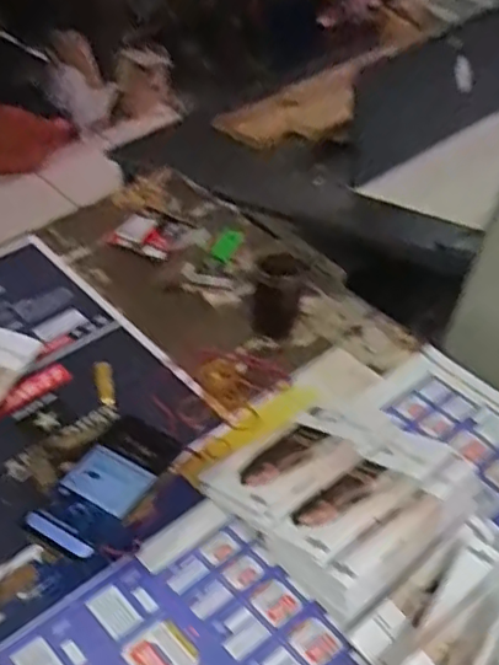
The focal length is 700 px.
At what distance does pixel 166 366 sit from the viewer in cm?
80.9

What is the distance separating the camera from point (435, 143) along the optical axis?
1.324 metres

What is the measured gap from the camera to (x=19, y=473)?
2.201ft

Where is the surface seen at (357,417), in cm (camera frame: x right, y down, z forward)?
(10.7, 8.8, 70.8)

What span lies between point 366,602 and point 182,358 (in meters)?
0.378

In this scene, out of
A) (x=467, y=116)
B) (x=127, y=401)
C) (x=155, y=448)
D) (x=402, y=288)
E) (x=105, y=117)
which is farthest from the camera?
(x=105, y=117)

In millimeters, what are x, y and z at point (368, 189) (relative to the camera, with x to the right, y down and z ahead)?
(184, -212, 1209)

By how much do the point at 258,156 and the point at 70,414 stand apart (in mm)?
776

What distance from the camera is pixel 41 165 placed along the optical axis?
2.544 m

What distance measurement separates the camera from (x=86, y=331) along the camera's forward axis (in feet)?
2.749

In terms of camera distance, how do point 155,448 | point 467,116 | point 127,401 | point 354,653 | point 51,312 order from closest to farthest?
1. point 354,653
2. point 155,448
3. point 127,401
4. point 51,312
5. point 467,116

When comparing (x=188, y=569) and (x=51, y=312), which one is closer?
(x=188, y=569)

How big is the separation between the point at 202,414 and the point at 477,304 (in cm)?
33.6

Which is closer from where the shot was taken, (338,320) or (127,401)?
(127,401)

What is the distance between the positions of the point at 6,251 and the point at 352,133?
2.025ft

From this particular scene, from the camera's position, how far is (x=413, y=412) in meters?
0.779

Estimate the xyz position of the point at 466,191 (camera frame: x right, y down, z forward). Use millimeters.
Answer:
(334, -206, 1204)

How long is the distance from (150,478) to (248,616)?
15.3 cm

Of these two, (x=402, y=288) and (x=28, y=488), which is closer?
(x=28, y=488)

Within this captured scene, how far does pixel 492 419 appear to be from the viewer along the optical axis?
0.778 m

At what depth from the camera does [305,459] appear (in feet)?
2.218

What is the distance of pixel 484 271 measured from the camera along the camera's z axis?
82.2 centimetres

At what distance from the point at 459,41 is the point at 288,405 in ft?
2.462
